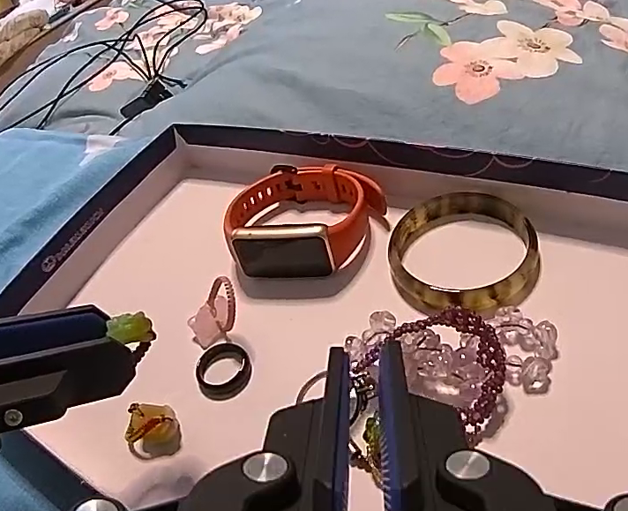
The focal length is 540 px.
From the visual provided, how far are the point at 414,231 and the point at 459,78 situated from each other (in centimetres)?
25.1

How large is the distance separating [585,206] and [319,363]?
0.124 m

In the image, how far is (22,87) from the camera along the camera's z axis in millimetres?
861

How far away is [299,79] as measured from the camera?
48.9cm

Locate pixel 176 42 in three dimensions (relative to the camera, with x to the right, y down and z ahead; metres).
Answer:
(-0.227, -0.339, 0.810)

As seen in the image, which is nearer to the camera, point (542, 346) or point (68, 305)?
point (542, 346)

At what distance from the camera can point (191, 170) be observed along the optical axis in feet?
1.036

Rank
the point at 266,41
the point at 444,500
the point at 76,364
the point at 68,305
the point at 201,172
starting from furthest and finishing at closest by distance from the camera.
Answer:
the point at 266,41, the point at 201,172, the point at 68,305, the point at 76,364, the point at 444,500

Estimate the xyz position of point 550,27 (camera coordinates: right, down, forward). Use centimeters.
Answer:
(23.2, -22.5, 46.6)

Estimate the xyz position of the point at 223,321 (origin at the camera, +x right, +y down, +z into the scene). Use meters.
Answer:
(-0.037, 0.027, 0.221)

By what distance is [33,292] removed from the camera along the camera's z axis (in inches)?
9.60

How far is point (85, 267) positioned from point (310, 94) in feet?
0.918

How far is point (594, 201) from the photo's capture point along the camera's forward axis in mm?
200

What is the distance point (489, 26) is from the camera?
0.471 metres

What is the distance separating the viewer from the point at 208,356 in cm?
21.1

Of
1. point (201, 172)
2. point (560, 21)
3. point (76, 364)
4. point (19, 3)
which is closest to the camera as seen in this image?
point (76, 364)

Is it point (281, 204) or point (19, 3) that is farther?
point (19, 3)

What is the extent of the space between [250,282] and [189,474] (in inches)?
3.57

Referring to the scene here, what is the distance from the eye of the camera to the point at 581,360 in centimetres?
17.0

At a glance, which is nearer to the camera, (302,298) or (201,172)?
(302,298)

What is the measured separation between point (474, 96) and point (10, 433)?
15.61 inches

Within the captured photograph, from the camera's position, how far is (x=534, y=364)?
175 mm

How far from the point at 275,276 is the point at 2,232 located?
21.1cm
